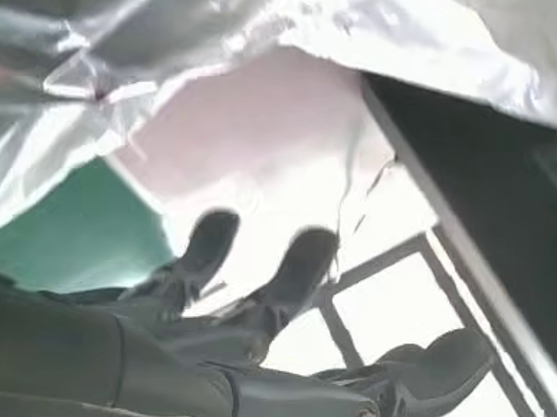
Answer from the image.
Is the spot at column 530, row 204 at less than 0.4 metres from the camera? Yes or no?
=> Yes
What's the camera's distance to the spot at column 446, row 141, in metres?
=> About 0.354 metres
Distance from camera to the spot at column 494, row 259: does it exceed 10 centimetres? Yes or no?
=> Yes
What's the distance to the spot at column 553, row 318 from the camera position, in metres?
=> About 0.302 metres
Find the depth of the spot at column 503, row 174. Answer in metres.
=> About 0.338 metres
